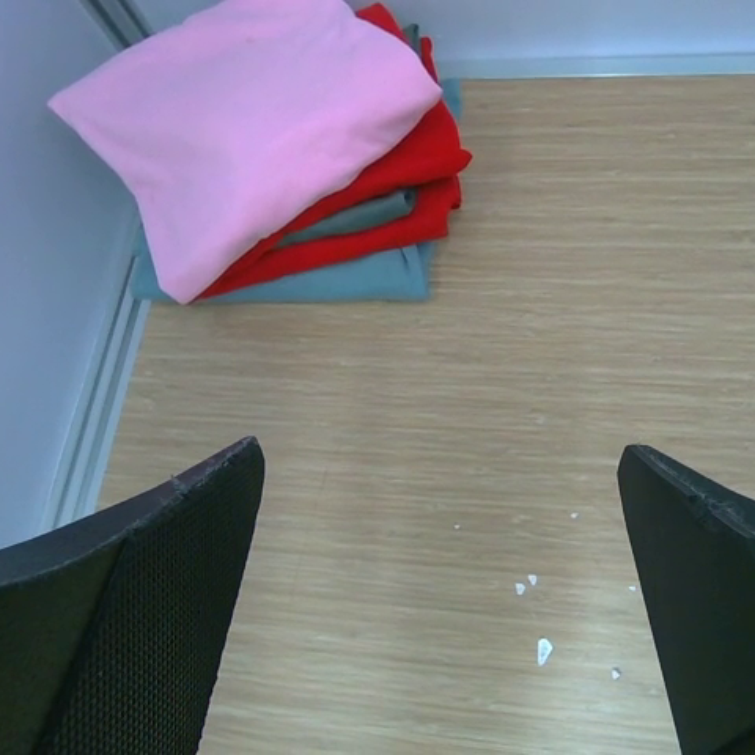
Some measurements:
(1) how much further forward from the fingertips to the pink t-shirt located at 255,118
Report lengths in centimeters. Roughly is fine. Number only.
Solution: 32
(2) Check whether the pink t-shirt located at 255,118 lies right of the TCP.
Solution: No.
